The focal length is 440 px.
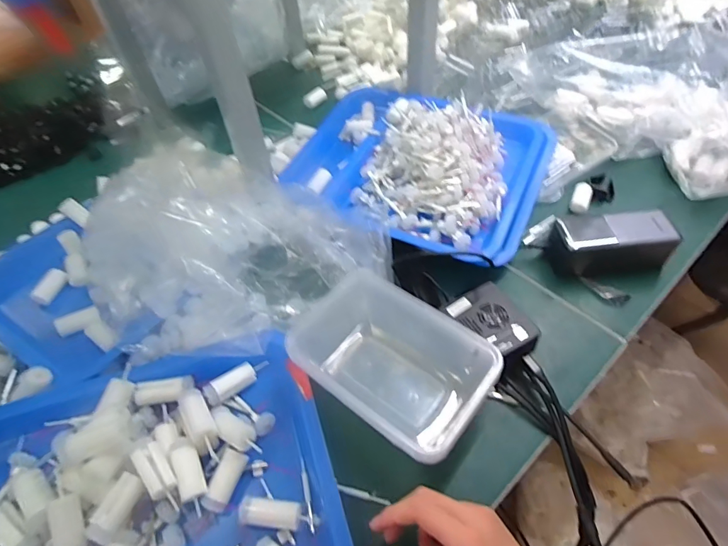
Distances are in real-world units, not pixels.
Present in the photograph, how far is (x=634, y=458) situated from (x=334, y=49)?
1119 millimetres

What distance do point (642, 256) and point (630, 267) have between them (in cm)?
1.7

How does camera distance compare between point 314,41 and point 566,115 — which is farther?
point 314,41

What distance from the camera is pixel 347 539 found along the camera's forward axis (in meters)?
0.334

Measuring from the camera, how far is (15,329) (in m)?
0.460

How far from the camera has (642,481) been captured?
100.9 cm

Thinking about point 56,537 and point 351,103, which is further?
point 351,103

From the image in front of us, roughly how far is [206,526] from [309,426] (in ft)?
0.383

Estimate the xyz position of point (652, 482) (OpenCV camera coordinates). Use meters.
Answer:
(0.676, 0.493, 1.021)

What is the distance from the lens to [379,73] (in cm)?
79.5

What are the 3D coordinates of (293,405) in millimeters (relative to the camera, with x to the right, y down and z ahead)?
(-66, 123, 405)

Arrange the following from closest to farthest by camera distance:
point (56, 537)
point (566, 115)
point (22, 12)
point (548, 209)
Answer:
point (56, 537), point (548, 209), point (566, 115), point (22, 12)

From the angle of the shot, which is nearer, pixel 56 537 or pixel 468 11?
pixel 56 537

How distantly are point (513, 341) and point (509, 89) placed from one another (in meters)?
0.477

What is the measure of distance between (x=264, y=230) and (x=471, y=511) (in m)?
0.378

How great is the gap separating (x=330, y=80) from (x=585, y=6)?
62.1 cm

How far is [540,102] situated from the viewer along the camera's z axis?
2.236 ft

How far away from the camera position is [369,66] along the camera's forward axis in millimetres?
807

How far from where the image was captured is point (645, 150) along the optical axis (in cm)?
63.6

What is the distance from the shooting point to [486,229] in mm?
513

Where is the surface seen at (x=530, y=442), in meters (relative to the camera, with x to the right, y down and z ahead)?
(0.154, 0.157, 0.403)

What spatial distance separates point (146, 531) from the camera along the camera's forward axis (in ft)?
1.163

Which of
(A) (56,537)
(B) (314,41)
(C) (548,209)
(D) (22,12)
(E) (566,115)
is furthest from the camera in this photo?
(D) (22,12)
